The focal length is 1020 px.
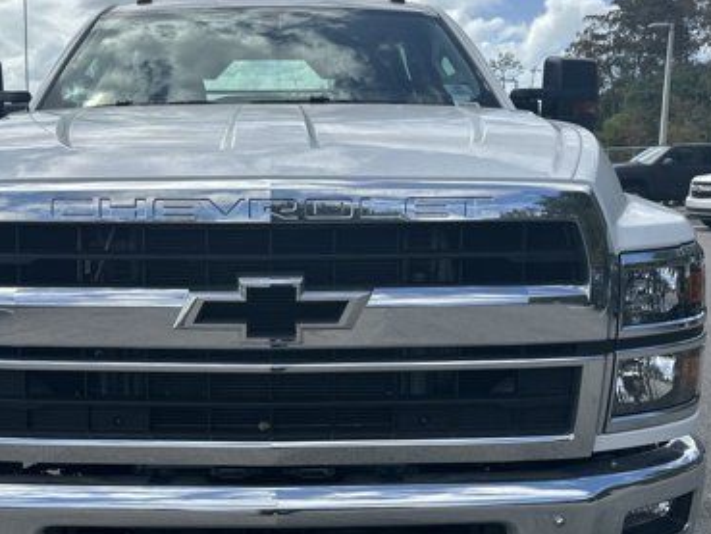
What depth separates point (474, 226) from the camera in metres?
2.29

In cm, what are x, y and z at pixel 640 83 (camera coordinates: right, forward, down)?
(2047, 7578, -1317)

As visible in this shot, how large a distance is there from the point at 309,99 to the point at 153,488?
1.84 meters

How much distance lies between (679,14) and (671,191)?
60475 millimetres

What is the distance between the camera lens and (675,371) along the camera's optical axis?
8.15 ft

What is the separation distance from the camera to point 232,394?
2.29 metres

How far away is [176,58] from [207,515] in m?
2.21

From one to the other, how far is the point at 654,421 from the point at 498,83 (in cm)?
199

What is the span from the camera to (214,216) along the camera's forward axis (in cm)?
220

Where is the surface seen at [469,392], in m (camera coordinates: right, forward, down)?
(0.26, 2.36, 0.29)

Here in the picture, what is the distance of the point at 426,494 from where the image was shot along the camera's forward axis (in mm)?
2225

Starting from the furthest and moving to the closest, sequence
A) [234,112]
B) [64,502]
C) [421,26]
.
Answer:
[421,26], [234,112], [64,502]

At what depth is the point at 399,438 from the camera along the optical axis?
2.33 m

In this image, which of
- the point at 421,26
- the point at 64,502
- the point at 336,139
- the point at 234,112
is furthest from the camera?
the point at 421,26

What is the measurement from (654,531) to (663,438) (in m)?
0.22

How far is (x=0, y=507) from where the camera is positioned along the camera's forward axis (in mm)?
2135

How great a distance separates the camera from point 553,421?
2.37m

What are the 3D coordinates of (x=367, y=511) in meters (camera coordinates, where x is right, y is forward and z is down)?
(0.02, 2.19, 0.53)

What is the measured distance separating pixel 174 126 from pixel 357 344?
0.94 metres

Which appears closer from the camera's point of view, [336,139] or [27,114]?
[336,139]

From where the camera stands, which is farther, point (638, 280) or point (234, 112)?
point (234, 112)

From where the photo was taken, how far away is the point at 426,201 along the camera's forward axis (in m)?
2.27

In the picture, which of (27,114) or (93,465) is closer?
(93,465)
